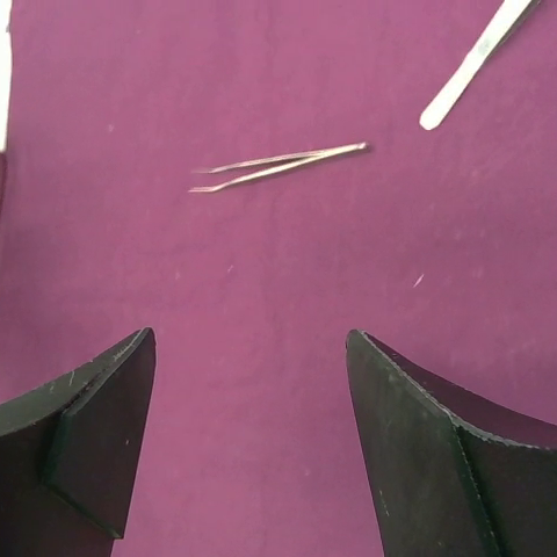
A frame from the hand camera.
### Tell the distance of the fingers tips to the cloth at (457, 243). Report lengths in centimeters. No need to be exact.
It measures 14 centimeters.

